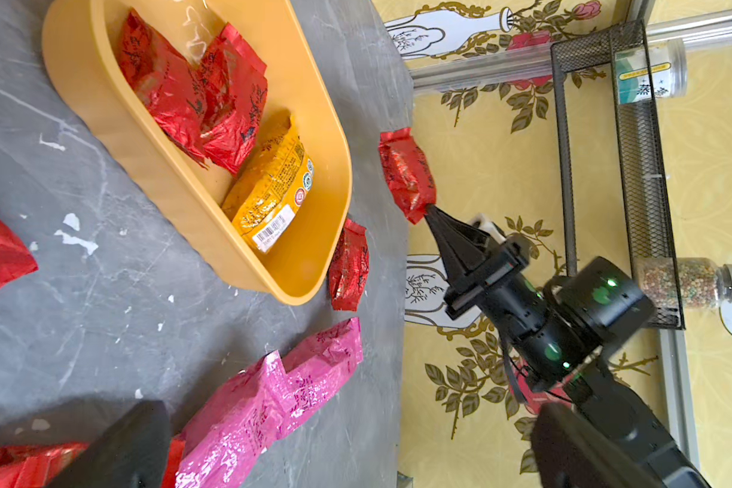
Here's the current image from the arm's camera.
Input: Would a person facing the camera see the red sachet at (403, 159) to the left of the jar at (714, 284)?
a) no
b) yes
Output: a
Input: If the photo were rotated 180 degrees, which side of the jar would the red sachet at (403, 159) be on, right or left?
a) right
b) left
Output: a
